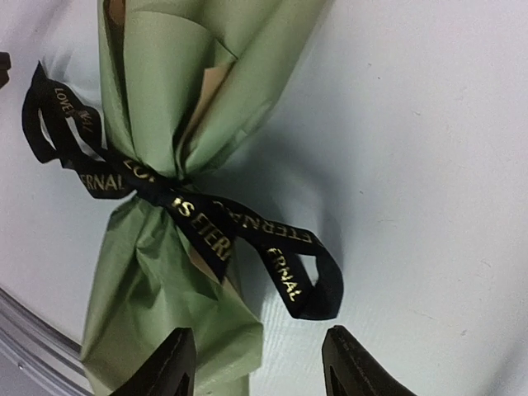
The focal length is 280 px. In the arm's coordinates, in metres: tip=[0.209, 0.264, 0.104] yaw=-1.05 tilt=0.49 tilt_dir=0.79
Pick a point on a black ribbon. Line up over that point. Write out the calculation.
Black ribbon: at (211, 220)
Going straight down, the gripper lands at: (282, 271)
Error right in the image ≈ -0.035 m
Error up in the image ≈ 0.040 m
Image right, in the arm's axes = (cos(yaw), sin(yaw)) = (cos(-1.05), sin(-1.05)) = (0.498, -0.867)
Image up, in the arm's axes = (-sin(yaw), cos(yaw)) = (0.867, 0.498)
Move = error right · image right + error up · image up = -0.035 · (0.498, -0.867) + 0.040 · (0.867, 0.498) = (0.017, 0.050) m
Goal = tip + move = (0.209, 0.264) + (0.017, 0.050) = (0.226, 0.314) m
Distance to move = √(0.017² + 0.050²) = 0.053 m
Lined up to begin with (within 0.02 m)? 0.053 ≥ 0.02, so no
